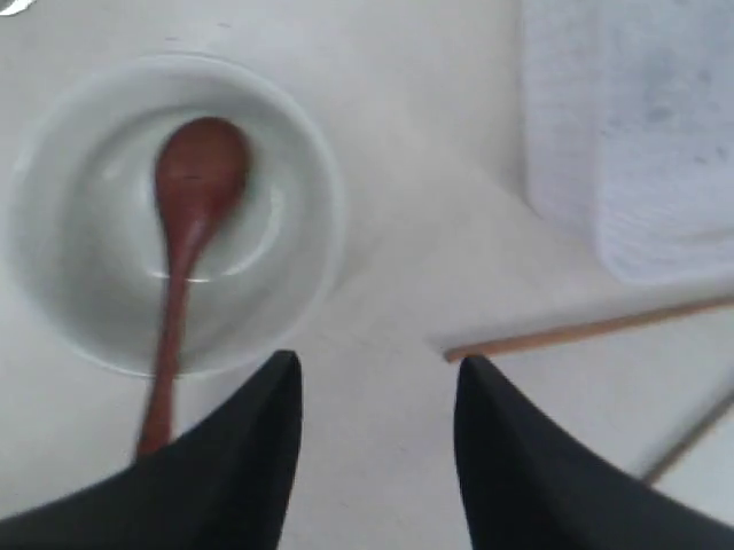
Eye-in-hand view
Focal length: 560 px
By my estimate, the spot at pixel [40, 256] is 231 millimeters from the camera.
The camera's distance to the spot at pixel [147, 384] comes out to 284 millimeters.
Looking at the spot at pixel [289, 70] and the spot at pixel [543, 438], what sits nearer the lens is the spot at pixel [543, 438].
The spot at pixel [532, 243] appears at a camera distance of 289 millimeters.
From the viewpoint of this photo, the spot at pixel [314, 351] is 291 millimeters away.
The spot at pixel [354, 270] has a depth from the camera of 284 millimeters.
